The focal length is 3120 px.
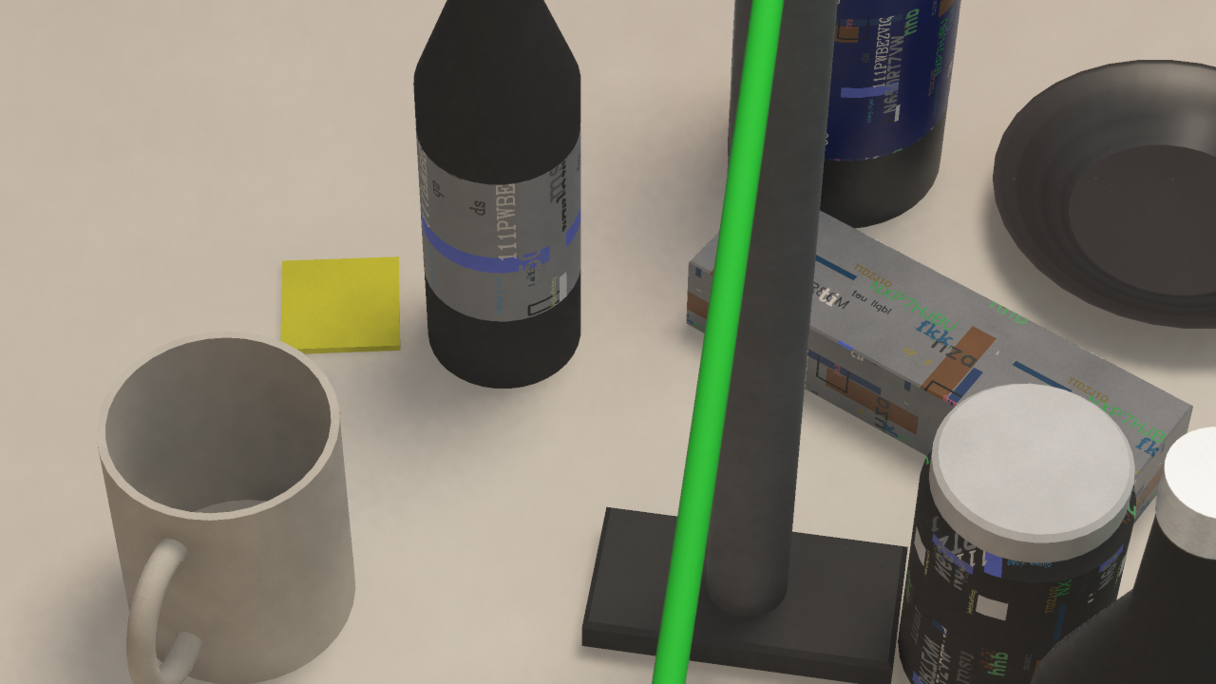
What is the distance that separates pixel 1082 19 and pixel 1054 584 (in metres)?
0.382

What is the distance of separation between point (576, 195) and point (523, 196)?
32 millimetres

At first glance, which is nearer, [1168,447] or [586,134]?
[1168,447]

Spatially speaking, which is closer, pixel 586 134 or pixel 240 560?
pixel 240 560

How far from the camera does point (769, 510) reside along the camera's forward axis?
1.068m

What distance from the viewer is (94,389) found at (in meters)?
1.201

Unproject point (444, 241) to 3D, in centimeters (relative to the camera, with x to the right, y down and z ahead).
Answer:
(-6.0, -3.7, 114.9)

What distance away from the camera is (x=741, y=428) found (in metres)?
1.035

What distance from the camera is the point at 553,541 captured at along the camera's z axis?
1155 millimetres

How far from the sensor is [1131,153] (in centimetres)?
128.0

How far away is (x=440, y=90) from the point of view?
109.6cm

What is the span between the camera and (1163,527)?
2.640ft

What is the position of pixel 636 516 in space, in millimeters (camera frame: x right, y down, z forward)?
(11, 64, 1144)

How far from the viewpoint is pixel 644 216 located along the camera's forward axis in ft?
4.137

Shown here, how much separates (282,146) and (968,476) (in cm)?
38.1

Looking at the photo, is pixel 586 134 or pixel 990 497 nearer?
pixel 990 497

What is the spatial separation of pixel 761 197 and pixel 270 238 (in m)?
0.354
